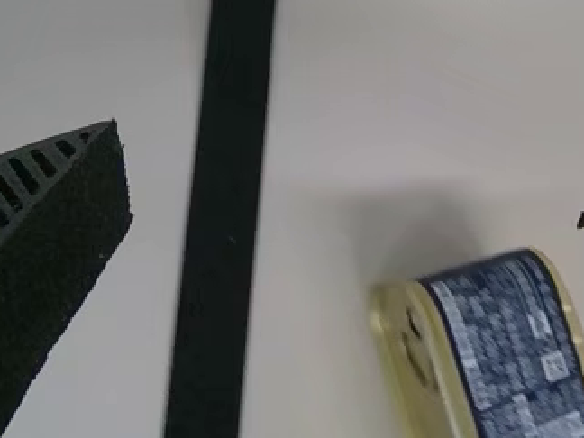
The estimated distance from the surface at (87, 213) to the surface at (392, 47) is 7.5 inches.
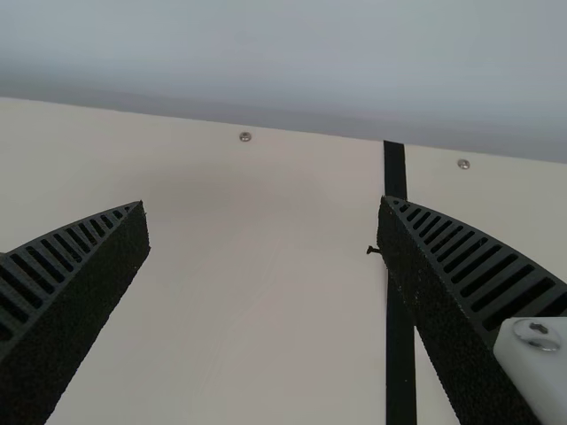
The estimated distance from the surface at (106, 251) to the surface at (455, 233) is 3.8 inches.
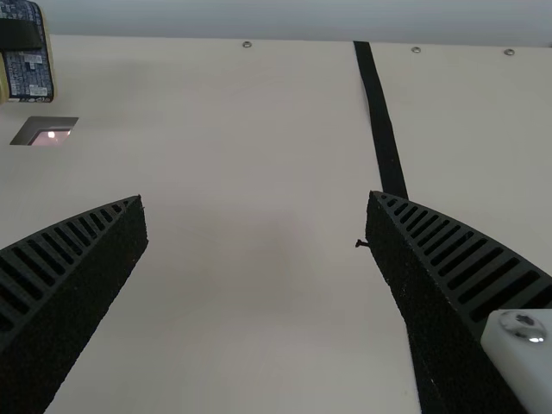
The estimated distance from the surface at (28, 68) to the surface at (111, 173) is 4.7 inches.
